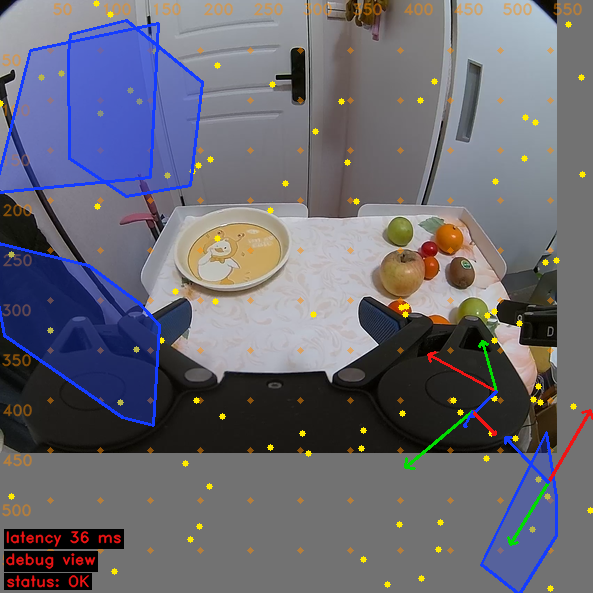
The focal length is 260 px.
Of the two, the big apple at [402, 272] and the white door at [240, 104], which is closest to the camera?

The big apple

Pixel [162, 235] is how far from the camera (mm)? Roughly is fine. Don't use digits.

Four hundred forty-two millimetres

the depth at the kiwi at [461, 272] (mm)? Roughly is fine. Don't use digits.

Three hundred fifty-two millimetres

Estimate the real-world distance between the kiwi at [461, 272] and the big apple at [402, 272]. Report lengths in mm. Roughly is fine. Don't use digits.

One hundred thirty-four millimetres

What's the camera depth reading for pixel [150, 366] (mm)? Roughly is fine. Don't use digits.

Sixty millimetres

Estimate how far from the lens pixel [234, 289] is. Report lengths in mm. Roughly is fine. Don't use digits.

Three hundred sixty-nine millimetres

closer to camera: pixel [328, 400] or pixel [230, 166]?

Pixel [328, 400]

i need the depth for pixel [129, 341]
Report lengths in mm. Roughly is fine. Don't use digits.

Seventy-seven millimetres

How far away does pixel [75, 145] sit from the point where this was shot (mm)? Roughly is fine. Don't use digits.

Six hundred thirty-six millimetres

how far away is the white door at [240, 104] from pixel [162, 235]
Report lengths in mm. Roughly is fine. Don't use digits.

Nine hundred fifty-eight millimetres

